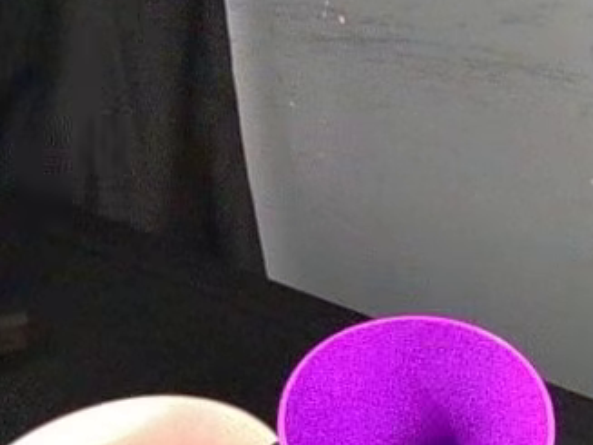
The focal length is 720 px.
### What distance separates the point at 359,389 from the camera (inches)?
6 in

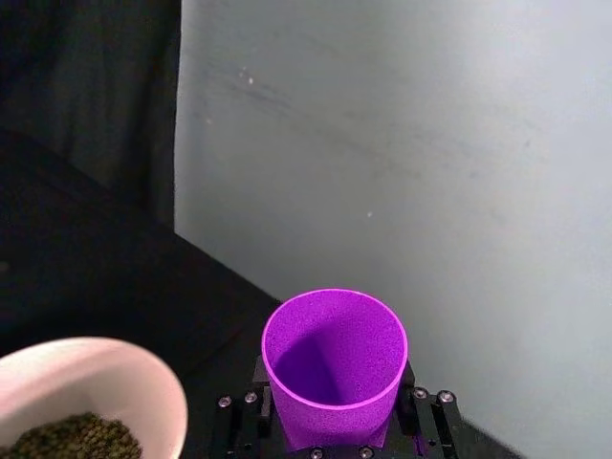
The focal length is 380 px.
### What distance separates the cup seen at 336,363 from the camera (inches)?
7 in

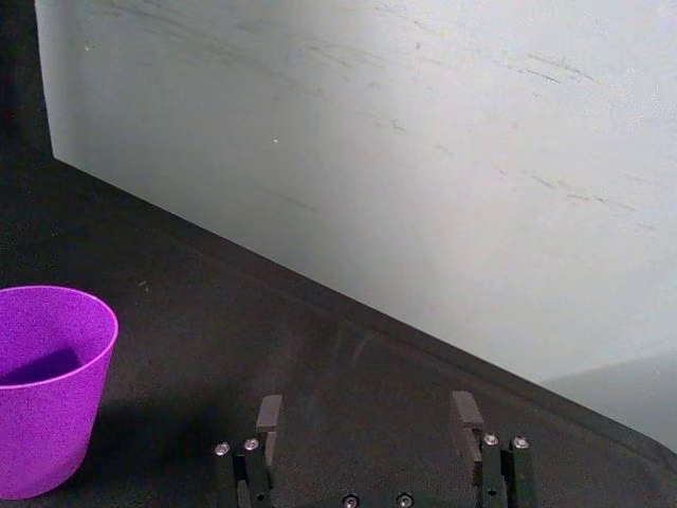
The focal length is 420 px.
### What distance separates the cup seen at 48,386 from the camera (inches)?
6 in

